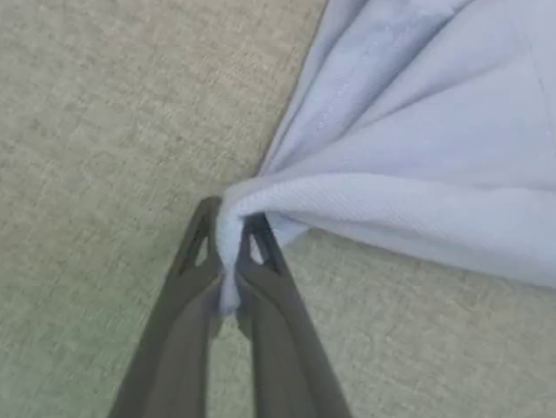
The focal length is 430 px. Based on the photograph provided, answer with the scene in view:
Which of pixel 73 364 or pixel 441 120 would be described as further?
pixel 441 120

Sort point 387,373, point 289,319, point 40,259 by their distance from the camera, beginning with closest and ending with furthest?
1. point 289,319
2. point 40,259
3. point 387,373

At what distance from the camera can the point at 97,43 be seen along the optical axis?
11.8 centimetres

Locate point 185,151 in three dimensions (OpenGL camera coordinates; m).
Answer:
(-0.027, 0.017, -0.124)

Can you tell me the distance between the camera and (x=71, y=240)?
4.51 inches

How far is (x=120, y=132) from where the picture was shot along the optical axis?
119 millimetres

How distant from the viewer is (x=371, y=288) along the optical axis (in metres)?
0.139

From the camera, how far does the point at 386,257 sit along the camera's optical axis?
0.141 m

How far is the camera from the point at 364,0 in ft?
0.470

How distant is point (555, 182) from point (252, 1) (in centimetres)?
11.9

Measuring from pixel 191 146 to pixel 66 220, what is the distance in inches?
1.64

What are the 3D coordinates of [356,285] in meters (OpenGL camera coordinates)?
(0.023, -0.023, -0.137)

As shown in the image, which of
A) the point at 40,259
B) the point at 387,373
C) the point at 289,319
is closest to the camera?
the point at 289,319

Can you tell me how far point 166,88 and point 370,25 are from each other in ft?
0.226

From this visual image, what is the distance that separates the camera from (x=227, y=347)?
0.125 m

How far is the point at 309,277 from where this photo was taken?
133 mm

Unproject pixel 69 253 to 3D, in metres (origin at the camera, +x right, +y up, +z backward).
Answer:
(-0.058, -0.013, -0.114)

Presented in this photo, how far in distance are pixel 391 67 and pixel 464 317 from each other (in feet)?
0.274

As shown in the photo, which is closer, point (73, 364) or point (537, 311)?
point (73, 364)

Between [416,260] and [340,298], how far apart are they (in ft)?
0.092

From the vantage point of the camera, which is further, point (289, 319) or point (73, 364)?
point (73, 364)

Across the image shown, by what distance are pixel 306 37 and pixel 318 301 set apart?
83mm

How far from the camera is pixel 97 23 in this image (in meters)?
0.118
